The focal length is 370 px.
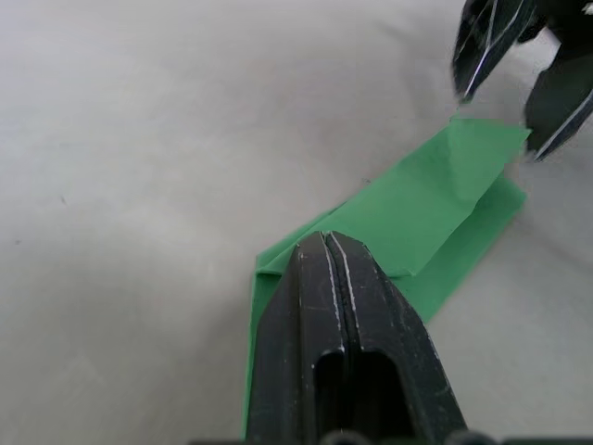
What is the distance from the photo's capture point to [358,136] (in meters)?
0.14

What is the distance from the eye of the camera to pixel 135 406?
0.08 meters

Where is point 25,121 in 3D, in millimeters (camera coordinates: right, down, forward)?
(-86, -31, 115)

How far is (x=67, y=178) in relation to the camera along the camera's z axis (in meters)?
0.10

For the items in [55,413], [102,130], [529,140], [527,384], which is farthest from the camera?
[529,140]

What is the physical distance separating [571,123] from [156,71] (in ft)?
0.51

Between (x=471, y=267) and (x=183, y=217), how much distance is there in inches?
3.47

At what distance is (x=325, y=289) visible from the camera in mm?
68

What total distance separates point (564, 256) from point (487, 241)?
33 millimetres

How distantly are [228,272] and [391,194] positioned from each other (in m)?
0.06

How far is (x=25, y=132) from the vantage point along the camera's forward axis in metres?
0.11

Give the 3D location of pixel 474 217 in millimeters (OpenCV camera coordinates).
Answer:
(61, -1, 125)

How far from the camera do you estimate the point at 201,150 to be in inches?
4.80

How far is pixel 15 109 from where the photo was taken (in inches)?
4.59

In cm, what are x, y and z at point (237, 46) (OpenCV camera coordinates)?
(-2.6, -7.8, 16.2)

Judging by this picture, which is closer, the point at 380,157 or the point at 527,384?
the point at 527,384

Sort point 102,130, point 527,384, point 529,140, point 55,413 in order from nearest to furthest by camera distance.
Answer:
point 55,413 → point 527,384 → point 102,130 → point 529,140

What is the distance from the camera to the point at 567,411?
94 mm

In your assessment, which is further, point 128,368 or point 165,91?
point 165,91

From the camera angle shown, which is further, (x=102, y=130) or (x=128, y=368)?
(x=102, y=130)

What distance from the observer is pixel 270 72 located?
15.6 cm

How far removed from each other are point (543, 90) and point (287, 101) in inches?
4.04
